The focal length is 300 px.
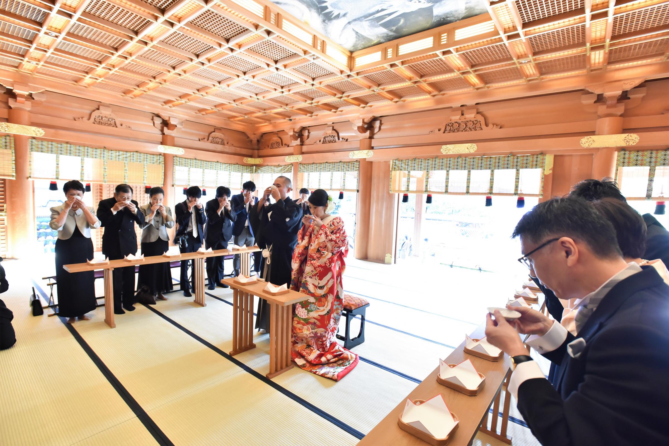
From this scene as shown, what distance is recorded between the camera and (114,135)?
23.6 ft

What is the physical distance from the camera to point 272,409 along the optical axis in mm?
2262

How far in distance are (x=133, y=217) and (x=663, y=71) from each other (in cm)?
754

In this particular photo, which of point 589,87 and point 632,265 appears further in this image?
point 589,87

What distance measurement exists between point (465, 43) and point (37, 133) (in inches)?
314

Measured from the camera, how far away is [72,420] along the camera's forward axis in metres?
2.07

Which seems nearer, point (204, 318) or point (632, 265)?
point (632, 265)

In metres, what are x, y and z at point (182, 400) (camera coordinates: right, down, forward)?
(-1.16, 1.36, 2.33)

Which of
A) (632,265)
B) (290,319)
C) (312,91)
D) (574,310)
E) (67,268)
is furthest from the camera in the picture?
(312,91)

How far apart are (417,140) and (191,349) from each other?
5877 millimetres

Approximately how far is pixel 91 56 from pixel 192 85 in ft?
5.22

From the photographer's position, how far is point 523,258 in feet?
3.57

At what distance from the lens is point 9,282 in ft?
16.4

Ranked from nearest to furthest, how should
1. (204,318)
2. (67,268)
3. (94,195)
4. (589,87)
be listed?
1. (67,268)
2. (204,318)
3. (589,87)
4. (94,195)

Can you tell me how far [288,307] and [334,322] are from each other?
54cm

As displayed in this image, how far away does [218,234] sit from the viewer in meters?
5.14

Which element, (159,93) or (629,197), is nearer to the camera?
(629,197)

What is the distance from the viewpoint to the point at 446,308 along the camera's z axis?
4574mm

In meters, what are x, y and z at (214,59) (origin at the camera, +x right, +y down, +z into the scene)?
(-1.88, -2.56, 4.76)

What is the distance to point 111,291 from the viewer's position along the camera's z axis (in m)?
3.61

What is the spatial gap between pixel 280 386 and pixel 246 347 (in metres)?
0.78

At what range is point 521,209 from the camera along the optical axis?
609cm

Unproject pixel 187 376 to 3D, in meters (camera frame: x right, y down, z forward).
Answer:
(-1.27, 1.33, 2.64)
